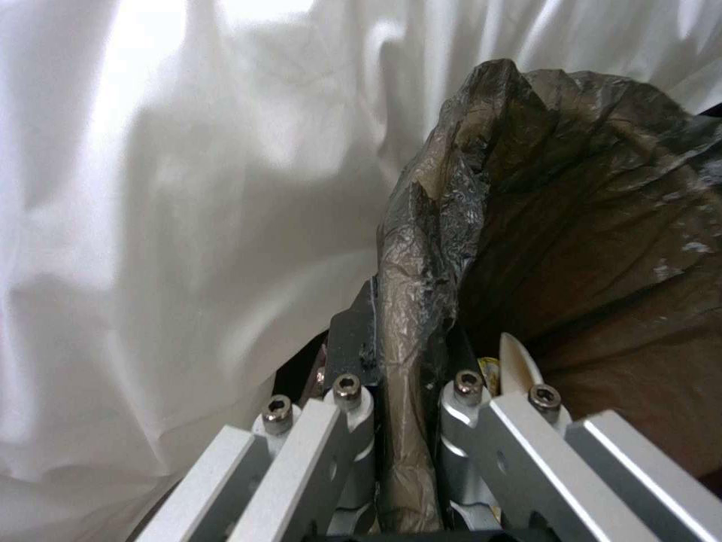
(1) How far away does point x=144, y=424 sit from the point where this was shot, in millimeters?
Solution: Maybe 189mm.
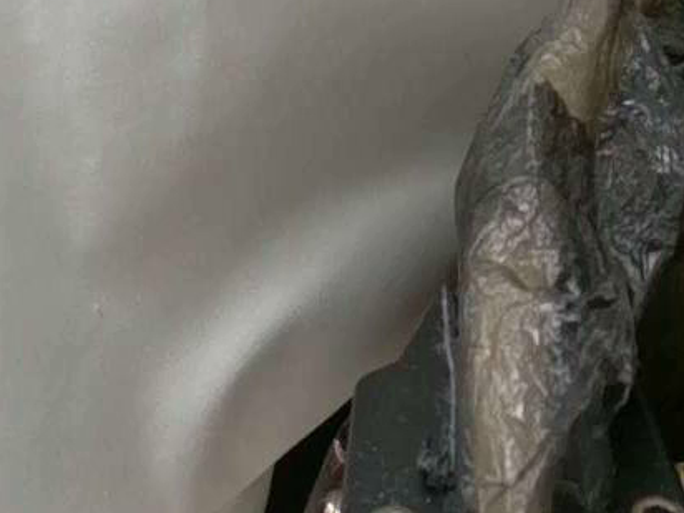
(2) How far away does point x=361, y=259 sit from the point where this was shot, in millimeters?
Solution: Maybe 186mm.
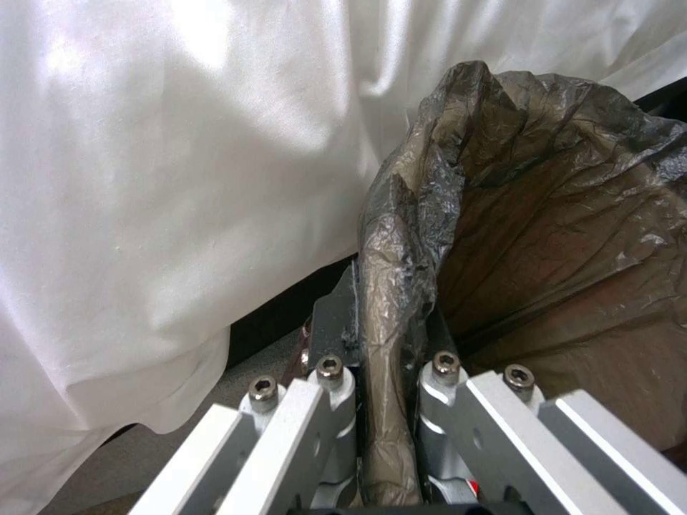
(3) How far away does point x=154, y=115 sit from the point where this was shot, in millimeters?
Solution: Maybe 134mm.
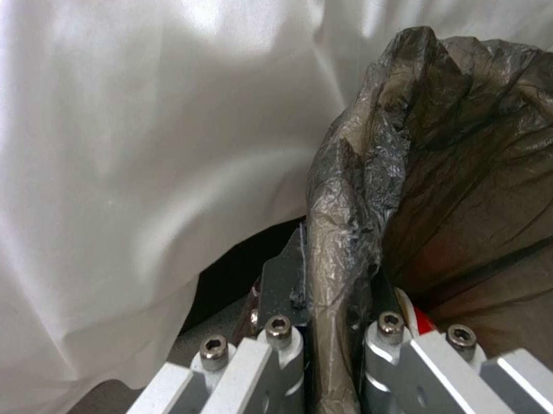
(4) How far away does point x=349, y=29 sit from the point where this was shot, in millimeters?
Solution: Maybe 182mm.
